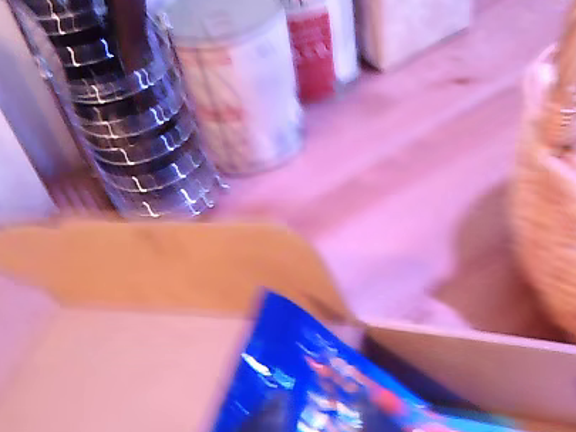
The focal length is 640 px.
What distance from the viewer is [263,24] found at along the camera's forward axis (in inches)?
18.64

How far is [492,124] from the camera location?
524 millimetres

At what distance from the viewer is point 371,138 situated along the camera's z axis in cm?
54.3

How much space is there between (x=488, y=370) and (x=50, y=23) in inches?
12.70

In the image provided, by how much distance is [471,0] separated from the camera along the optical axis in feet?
2.07

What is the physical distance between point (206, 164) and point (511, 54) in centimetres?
29.9

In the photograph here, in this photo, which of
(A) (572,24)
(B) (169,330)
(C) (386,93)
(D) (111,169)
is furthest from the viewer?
(C) (386,93)

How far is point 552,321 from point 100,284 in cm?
26.6

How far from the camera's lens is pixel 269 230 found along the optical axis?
0.998 ft

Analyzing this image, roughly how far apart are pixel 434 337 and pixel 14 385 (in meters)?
0.23

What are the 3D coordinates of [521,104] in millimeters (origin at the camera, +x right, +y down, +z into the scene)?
(191, -91, 536)

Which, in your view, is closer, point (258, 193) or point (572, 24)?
point (572, 24)

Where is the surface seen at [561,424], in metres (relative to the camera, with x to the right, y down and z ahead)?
(0.142, 0.108, 0.325)

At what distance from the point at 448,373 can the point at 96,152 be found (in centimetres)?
28.4

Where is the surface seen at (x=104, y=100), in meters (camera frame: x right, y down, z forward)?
(-0.120, -0.075, 0.432)

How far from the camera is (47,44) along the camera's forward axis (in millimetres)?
417

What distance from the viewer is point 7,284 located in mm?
402

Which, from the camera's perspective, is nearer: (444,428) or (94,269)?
(444,428)

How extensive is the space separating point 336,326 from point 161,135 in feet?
0.68

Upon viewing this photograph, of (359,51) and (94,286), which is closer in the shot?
(94,286)

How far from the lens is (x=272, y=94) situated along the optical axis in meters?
0.50

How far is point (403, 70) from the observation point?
611 mm

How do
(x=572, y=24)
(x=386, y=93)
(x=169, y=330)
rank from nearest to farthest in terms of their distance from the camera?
(x=572, y=24) < (x=169, y=330) < (x=386, y=93)
